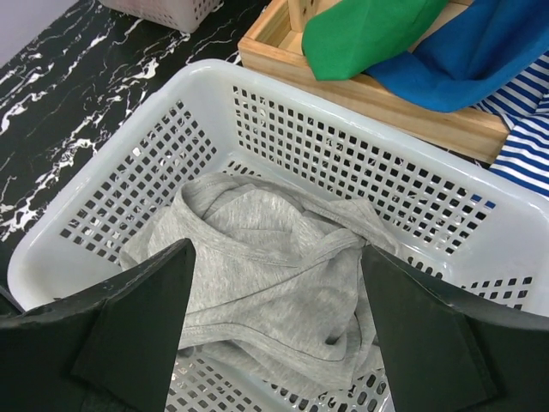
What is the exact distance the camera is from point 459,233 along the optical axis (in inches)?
11.04

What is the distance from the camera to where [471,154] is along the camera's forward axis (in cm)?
35.4

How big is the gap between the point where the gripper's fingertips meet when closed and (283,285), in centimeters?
9.3

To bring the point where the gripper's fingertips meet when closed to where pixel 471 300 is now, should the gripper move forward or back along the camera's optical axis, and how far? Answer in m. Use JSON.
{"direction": "back", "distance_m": 0.065}

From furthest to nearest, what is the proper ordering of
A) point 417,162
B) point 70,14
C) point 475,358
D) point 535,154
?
point 70,14
point 535,154
point 417,162
point 475,358

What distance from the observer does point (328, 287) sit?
0.238 metres

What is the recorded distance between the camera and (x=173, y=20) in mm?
475

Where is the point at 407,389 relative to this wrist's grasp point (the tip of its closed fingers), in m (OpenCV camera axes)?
(0.040, 0.034, -0.051)

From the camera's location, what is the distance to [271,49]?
393mm

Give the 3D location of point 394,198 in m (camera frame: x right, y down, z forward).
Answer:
(0.108, -0.010, 0.312)

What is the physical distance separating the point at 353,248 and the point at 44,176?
40.1 centimetres

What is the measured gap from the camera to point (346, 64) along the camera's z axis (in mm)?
324

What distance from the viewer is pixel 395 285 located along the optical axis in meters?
0.106

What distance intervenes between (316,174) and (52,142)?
365mm

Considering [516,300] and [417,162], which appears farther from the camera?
[417,162]

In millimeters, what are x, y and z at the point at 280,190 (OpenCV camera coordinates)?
(3, -18, 311)

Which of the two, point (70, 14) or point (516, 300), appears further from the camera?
point (70, 14)

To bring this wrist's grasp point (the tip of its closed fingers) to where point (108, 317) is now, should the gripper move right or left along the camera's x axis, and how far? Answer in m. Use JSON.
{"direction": "left", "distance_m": 0.038}

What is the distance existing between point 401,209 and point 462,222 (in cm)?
5.2

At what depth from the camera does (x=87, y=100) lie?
0.473m

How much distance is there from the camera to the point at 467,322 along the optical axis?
6.7cm

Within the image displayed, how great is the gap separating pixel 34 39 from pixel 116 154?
0.428 metres

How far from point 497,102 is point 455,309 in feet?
1.097

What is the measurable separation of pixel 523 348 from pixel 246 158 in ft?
1.162

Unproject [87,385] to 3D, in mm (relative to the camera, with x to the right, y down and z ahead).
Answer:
(-40, 37, 70)

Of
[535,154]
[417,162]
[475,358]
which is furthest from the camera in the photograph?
[535,154]

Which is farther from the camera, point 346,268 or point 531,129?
point 531,129
